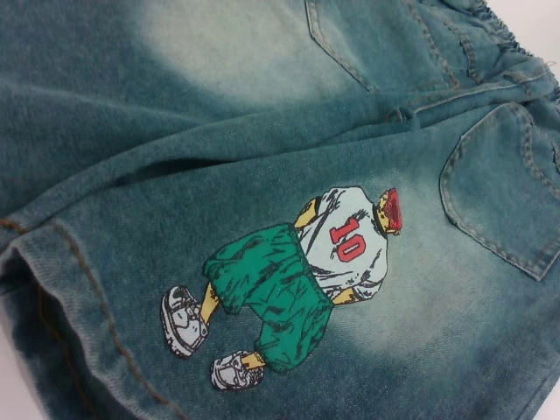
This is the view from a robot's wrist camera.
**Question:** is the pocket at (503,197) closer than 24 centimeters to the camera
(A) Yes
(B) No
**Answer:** (B)

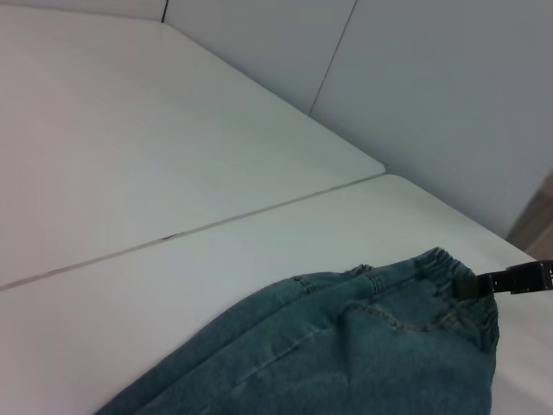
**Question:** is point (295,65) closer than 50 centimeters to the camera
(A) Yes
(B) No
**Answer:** (B)

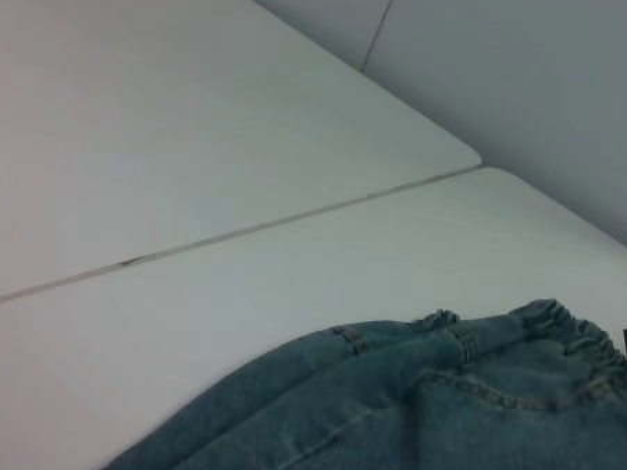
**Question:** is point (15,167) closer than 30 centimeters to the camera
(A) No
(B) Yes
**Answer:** (A)

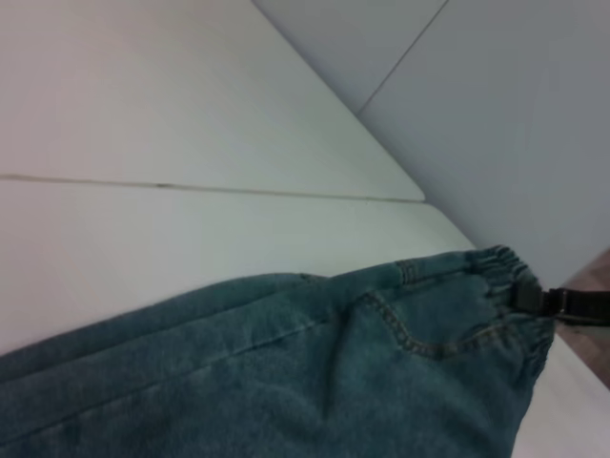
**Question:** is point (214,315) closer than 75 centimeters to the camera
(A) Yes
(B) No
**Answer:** (A)

